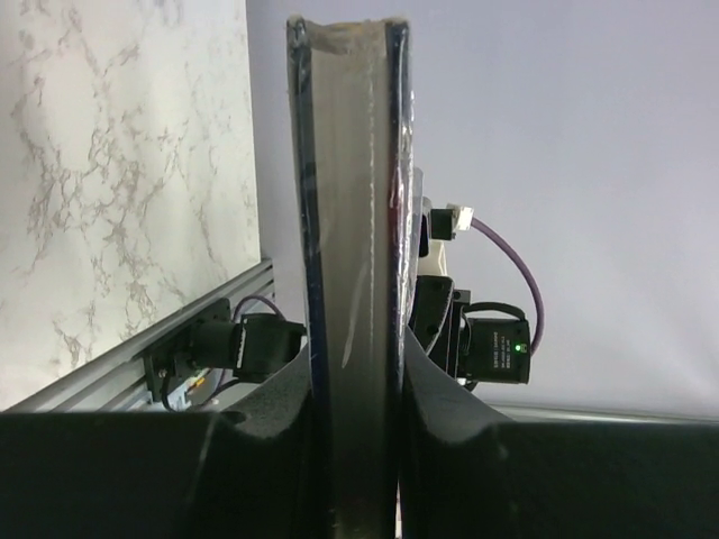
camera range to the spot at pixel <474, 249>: 81 cm
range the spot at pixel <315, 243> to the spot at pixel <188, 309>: 56 cm
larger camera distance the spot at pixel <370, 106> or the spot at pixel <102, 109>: The spot at pixel <102, 109>
